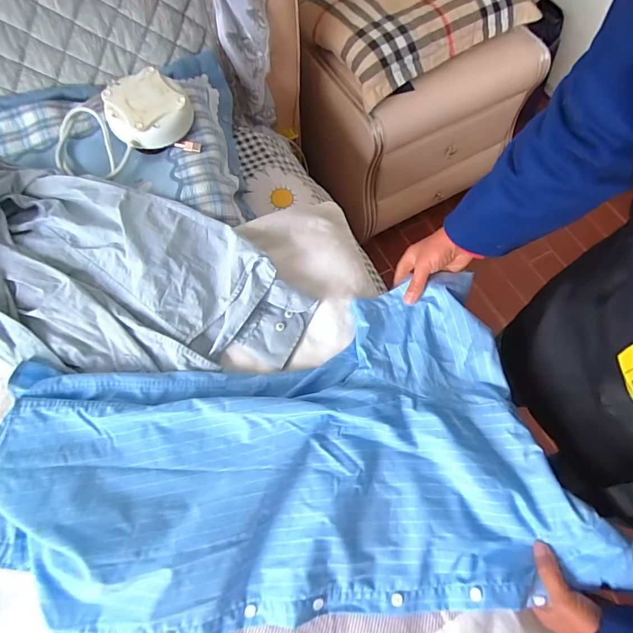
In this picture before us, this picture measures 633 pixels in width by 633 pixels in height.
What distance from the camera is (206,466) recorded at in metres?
0.465

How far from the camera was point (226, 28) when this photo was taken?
2.306ft

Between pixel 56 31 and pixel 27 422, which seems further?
pixel 56 31

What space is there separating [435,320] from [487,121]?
0.804 m

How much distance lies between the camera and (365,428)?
0.479m

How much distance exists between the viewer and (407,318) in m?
0.532

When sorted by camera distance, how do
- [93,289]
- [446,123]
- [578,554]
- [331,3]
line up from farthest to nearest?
[446,123]
[331,3]
[93,289]
[578,554]

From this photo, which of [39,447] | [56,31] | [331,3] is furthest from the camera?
[331,3]

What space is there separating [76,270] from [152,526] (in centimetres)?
32.5

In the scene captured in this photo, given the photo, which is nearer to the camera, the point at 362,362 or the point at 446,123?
the point at 362,362

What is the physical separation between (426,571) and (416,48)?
0.949 meters

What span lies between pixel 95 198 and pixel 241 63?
0.417 metres

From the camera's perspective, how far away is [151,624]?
1.316ft

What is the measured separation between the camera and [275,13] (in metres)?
0.719

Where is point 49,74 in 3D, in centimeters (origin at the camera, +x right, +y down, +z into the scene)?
(-41.1, -37.4, 63.2)

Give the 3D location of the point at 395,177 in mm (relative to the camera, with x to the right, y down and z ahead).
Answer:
(208, -367, 1054)

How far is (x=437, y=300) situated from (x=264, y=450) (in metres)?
0.283

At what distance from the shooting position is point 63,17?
1.942ft

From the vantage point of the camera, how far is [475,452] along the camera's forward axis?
46.0 centimetres

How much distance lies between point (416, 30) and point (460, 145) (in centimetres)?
32.1

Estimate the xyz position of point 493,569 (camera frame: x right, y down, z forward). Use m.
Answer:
(0.186, 0.264, 0.421)

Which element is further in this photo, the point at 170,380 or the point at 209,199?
the point at 209,199

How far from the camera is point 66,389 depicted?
0.491 metres
